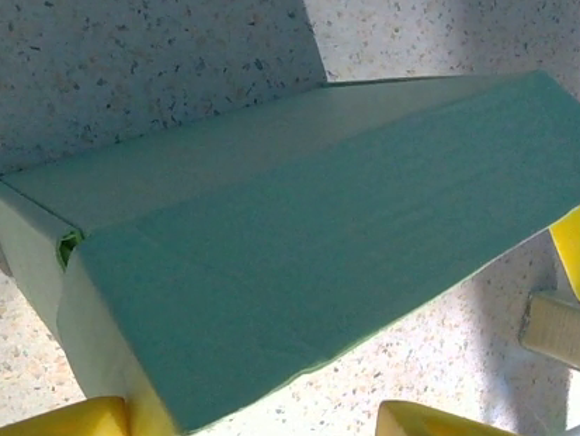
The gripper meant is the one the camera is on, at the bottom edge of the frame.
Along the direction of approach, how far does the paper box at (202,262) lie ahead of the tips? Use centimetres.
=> About 1.4 centimetres.
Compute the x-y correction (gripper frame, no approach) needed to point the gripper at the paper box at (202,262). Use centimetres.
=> Left 0.9 centimetres; up 2.5 centimetres.
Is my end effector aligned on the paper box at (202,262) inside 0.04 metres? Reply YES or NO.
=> YES.
